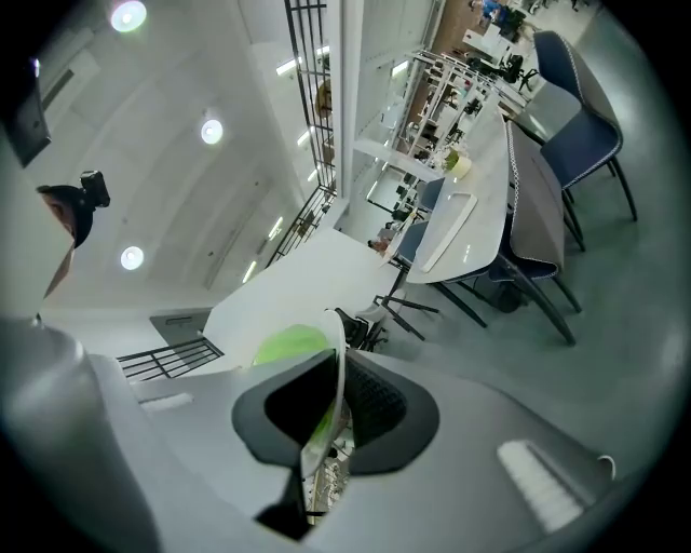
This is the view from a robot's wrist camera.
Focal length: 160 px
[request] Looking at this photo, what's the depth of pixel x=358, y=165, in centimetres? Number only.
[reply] 451.5
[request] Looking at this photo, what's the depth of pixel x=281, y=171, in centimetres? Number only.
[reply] 532.8
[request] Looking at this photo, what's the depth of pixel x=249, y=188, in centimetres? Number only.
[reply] 517.1
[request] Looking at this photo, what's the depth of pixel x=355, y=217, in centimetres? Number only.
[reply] 601.7
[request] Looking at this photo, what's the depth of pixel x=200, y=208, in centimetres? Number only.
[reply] 384.6
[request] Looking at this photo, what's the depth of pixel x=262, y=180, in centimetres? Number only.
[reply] 550.6
